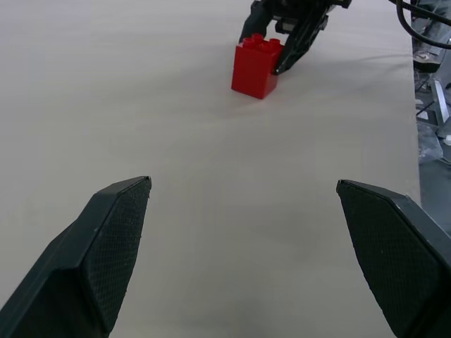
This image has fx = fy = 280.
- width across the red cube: 37 mm
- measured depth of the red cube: 241 mm
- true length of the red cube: 53 mm
